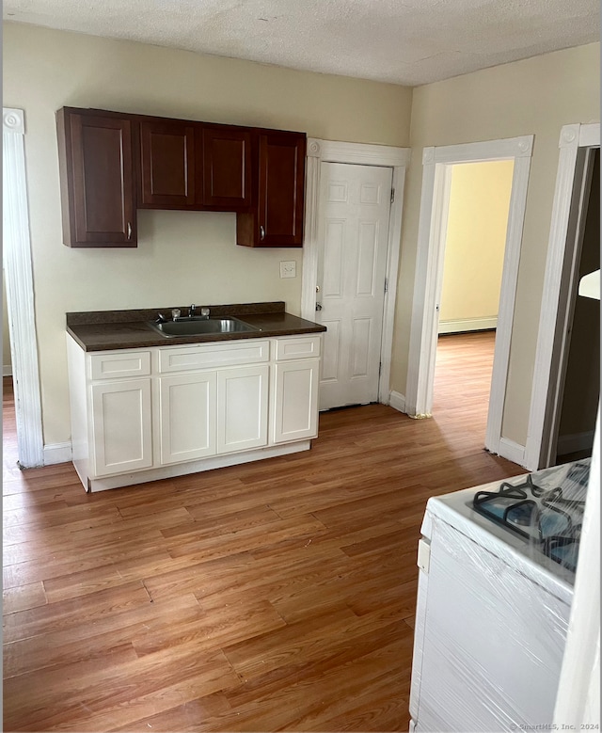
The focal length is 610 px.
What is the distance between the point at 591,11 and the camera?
2.86m

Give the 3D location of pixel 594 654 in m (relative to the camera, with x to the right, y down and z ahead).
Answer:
(0.33, 0.32, 0.68)

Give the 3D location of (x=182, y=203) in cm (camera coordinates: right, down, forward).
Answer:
(-72, -99, 369)

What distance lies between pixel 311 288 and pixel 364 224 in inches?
28.4

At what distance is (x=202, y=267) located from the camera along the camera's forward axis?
4.14 m

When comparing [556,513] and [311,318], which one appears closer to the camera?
[556,513]

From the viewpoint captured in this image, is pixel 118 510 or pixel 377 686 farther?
pixel 118 510

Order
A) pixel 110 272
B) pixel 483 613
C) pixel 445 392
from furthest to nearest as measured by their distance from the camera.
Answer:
pixel 445 392, pixel 110 272, pixel 483 613

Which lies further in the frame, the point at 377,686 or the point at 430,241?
the point at 430,241

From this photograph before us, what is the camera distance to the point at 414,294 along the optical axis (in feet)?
15.9

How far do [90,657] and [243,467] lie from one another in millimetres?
1810

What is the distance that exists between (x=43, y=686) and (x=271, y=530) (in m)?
1.33

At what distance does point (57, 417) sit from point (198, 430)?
938 millimetres

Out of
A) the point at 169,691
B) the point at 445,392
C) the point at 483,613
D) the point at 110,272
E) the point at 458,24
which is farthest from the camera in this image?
the point at 445,392

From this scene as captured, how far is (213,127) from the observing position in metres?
3.69

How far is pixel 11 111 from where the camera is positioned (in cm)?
337

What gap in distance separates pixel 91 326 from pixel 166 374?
2.10 ft

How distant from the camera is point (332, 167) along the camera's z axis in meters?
4.57

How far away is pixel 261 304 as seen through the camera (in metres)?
4.41

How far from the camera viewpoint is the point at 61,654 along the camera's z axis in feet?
7.50

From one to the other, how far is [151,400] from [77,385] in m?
0.46

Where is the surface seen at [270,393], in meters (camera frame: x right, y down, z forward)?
(-0.20, 0.18, 3.95)

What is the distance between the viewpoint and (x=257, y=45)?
3.61 metres
